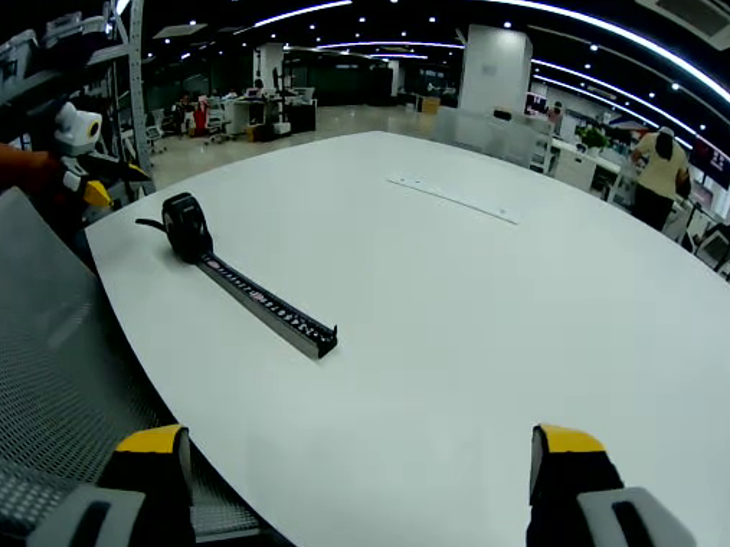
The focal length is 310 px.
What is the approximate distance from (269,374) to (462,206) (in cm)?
48.9

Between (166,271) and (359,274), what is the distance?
26.7 cm

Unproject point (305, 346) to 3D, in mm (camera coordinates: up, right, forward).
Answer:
(-65, -53, 265)

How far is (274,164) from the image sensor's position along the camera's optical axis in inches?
29.56

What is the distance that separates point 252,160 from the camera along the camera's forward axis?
0.802 metres

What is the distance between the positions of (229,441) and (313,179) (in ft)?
1.892

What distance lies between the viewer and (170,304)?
30.5 cm

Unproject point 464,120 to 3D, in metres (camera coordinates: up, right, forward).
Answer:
(0.699, 0.449, 1.207)

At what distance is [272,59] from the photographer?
4811 millimetres

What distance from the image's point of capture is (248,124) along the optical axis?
4414mm

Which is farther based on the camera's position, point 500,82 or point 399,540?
point 500,82

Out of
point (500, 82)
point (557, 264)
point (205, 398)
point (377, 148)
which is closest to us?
point (205, 398)

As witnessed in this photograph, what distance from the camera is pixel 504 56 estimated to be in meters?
3.940

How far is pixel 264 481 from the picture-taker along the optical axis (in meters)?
0.167

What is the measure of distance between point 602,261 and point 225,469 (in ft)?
2.134

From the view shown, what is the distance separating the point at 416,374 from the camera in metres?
0.254

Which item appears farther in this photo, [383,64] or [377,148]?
[383,64]

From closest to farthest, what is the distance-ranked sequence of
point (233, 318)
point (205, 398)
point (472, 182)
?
point (205, 398)
point (233, 318)
point (472, 182)

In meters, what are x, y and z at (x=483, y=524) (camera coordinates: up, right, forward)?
(-0.171, 0.083, 0.144)

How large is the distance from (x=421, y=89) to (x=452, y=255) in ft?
21.429

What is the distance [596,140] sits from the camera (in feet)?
8.498

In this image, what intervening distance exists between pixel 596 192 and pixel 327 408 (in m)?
3.356

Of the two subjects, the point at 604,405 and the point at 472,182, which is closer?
the point at 604,405
